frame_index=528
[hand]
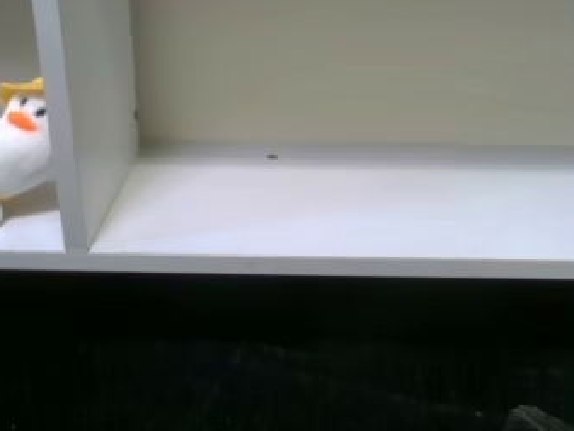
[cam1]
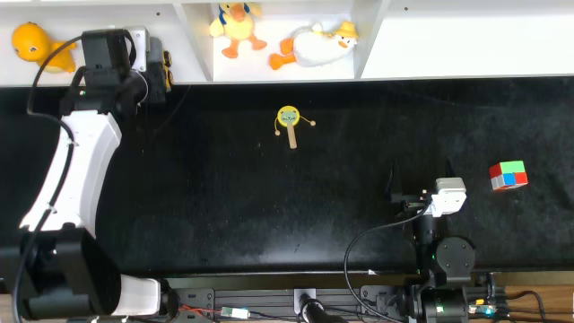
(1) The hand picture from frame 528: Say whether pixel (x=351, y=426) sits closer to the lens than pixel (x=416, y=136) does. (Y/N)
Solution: Y
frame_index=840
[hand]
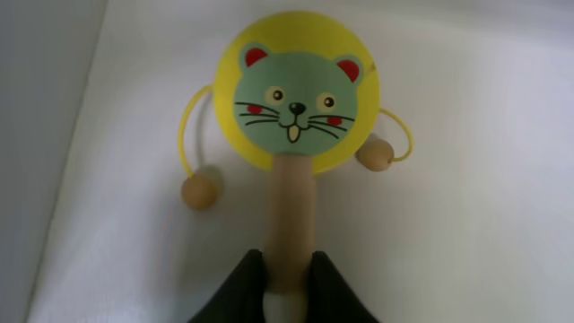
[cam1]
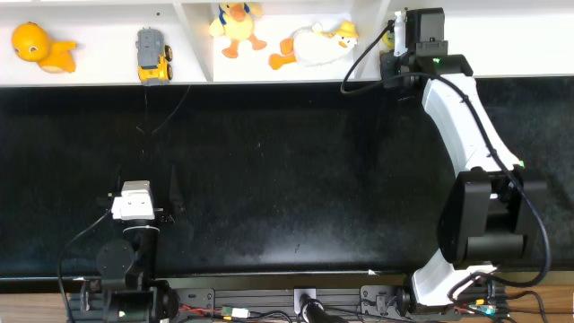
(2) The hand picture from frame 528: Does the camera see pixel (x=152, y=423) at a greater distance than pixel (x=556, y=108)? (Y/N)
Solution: N
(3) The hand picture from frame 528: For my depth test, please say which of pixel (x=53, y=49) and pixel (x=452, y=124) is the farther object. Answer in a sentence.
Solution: Ranking pixel (x=53, y=49) and pixel (x=452, y=124) by depth, the farther comes out as pixel (x=452, y=124).
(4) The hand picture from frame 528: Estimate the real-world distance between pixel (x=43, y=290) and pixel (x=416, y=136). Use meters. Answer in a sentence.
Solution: The actual distance between pixel (x=43, y=290) and pixel (x=416, y=136) is close to 0.33 m.
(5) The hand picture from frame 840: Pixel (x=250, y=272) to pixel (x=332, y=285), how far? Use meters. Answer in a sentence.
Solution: Measured point to point, pixel (x=250, y=272) and pixel (x=332, y=285) are 0.02 m apart.
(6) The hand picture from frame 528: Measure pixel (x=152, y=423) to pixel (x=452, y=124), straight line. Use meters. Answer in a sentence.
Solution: The distance from pixel (x=152, y=423) to pixel (x=452, y=124) is 0.34 m.
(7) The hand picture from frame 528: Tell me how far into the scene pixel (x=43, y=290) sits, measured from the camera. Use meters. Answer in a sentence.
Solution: The z-distance from the camera to pixel (x=43, y=290) is 0.43 m.
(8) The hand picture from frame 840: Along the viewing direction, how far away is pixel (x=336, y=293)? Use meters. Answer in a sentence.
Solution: Along the camera's viewing axis, pixel (x=336, y=293) is 0.07 m out.
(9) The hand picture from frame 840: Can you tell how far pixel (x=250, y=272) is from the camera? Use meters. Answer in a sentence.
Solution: Pixel (x=250, y=272) appears at a camera distance of 0.08 m.
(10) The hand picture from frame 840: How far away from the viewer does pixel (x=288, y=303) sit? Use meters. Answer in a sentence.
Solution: In camera coordinates, pixel (x=288, y=303) has a depth of 0.08 m.
